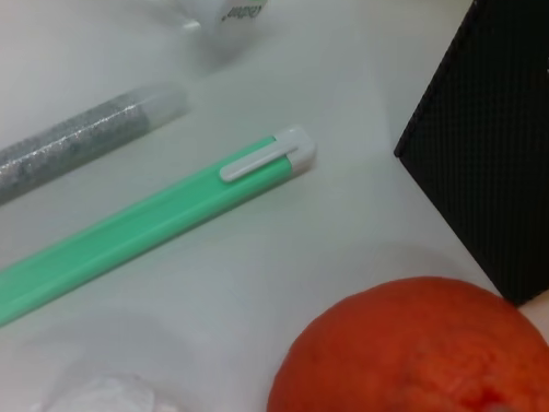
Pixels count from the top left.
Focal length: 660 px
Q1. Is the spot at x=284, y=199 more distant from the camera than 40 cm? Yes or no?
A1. no

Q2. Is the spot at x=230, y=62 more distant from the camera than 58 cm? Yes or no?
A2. no

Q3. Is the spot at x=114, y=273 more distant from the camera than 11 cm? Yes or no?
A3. yes

